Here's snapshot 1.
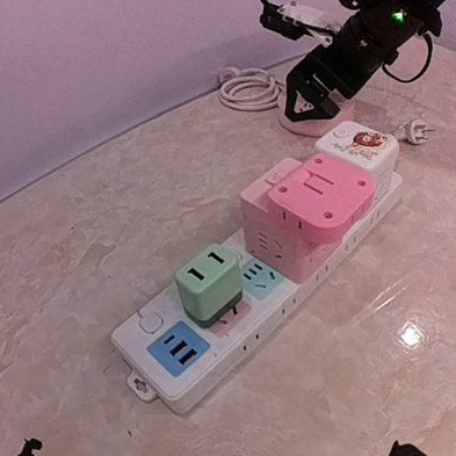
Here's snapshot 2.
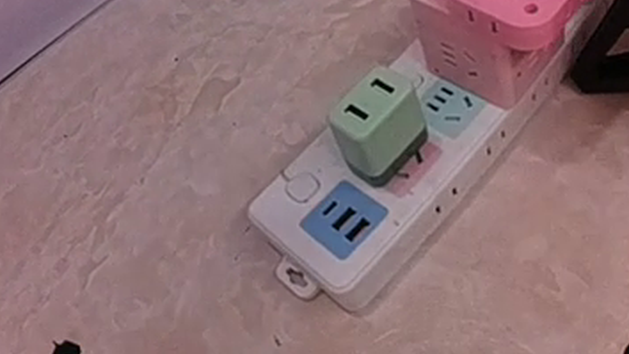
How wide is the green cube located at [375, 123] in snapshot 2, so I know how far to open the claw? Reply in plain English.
4.8 cm or so.
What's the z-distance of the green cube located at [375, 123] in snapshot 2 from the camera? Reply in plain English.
I'd say 28.0 cm.
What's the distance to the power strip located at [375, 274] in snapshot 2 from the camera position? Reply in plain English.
Somewhere near 28.8 cm.
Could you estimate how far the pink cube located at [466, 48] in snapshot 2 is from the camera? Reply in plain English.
Close to 29.9 cm.
